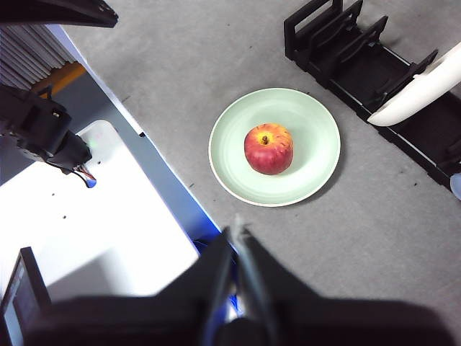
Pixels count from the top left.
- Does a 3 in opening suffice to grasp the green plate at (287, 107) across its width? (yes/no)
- no
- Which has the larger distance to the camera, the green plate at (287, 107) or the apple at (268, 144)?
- the green plate
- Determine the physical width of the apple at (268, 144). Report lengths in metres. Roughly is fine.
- approximately 0.07 m
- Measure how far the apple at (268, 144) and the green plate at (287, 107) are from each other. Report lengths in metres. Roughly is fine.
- approximately 0.11 m
